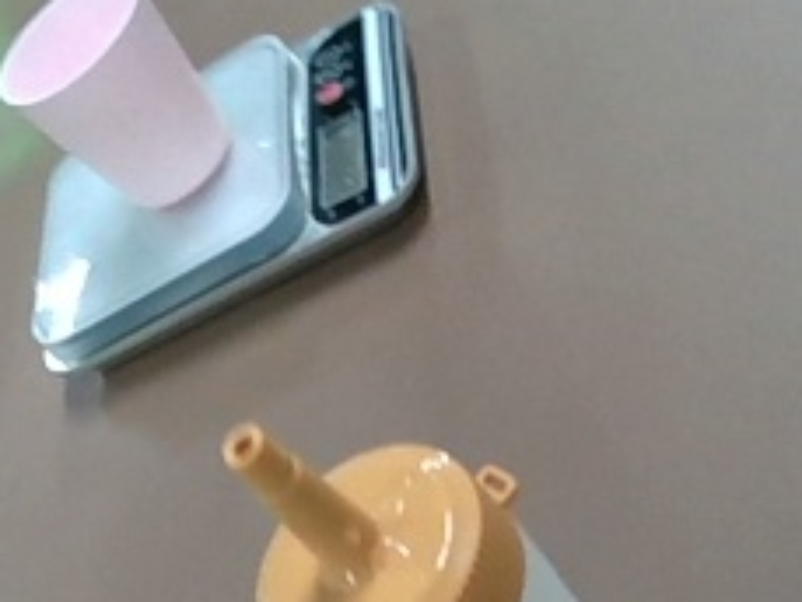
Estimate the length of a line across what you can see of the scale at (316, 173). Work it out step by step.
Actual size ≈ 19.8 cm
Opposite edges: (40, 276), (412, 87)
Size in pixels = √((412 − 40)² + (276 − 87)²) = 417 px
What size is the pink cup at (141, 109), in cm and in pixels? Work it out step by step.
Actual size ≈ 10.3 cm
Opposite edges: (42, 10), (207, 176)
Size in pixels = √((207 − 42)² + (176 − 10)²) = 234 px
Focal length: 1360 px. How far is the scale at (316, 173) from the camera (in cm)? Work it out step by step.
Distance = focal length × actual size / size in pixels = 1360 × 19.8 / 417 = 64.6 cm
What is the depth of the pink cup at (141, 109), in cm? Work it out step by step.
Distance = focal length × actual size / size in pixels = 1360 × 10.3 / 234 = 59.9 cm
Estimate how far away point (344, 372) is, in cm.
55.2
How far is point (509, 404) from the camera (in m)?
0.492
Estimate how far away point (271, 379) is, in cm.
57.7
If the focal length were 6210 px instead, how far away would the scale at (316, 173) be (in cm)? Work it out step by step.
Distance = focal length × actual size / size in pixels = 6210 × 19.8 / 417 = 294.9 cm
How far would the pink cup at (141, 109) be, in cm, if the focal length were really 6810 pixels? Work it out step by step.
Distance = focal length × actual size / size in pixels = 6810 × 10.3 / 234 = 299.8 cm
